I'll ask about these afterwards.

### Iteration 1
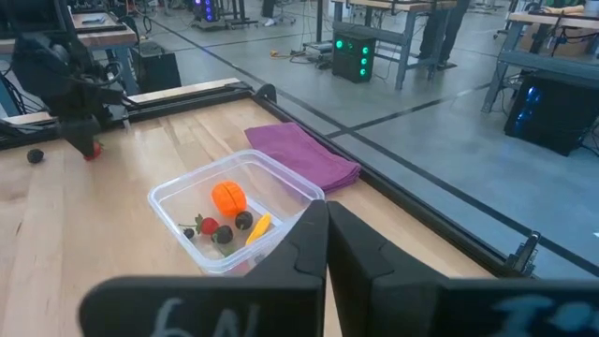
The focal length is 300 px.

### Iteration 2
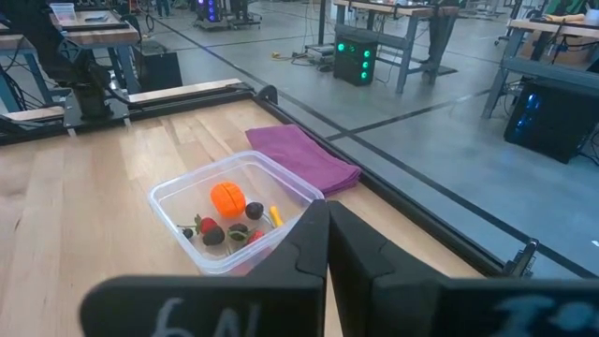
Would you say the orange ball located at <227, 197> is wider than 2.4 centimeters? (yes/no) yes
